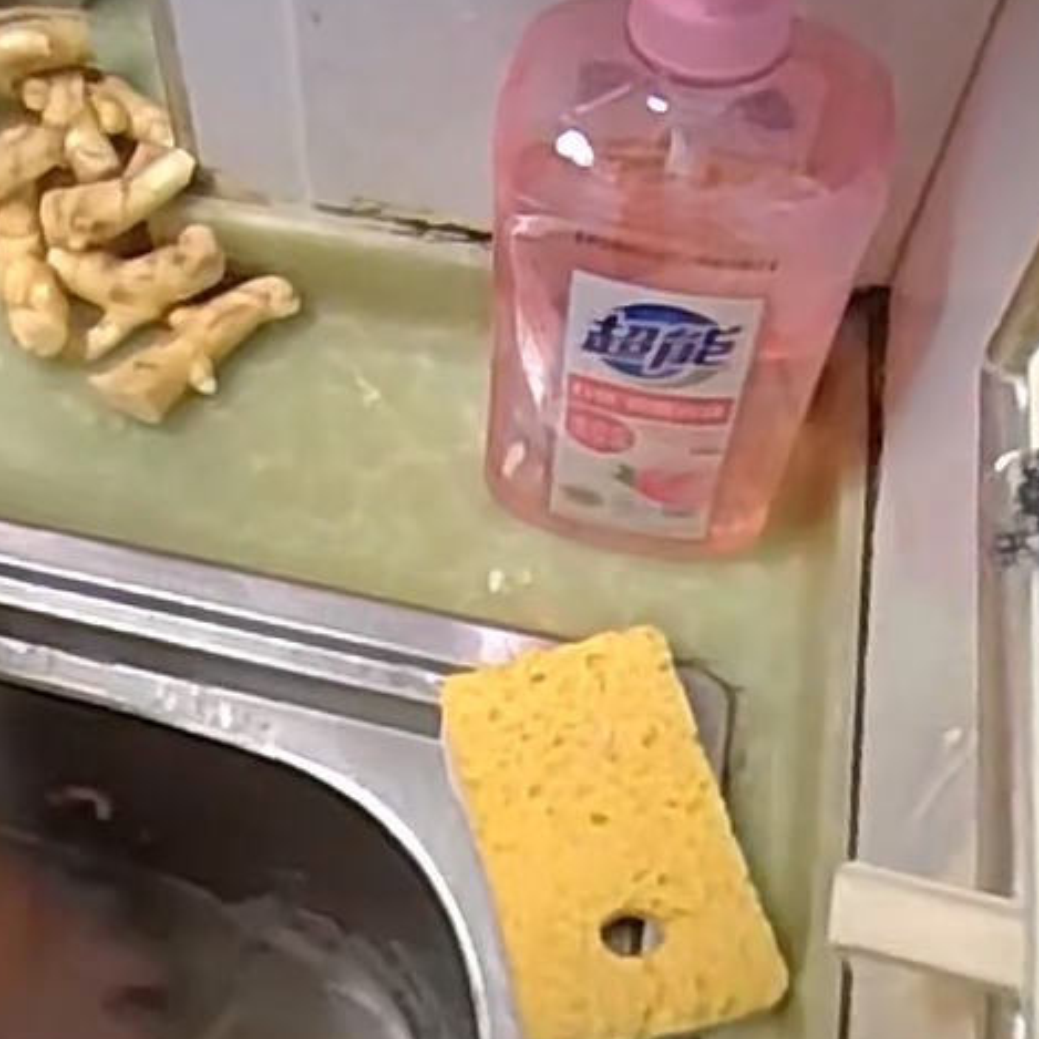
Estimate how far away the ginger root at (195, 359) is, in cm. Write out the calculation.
Opposite edges: (115, 411), (283, 278)
Actual span ≈ 7.6 cm
Span in pixels = √((283 - 115)² + (411 - 278)²) = 214 px
Focal length ≈ 1520 px
Depth = focal length · actual span / span in pixels = 1520 · 7.6 / 214 = 54.0 cm
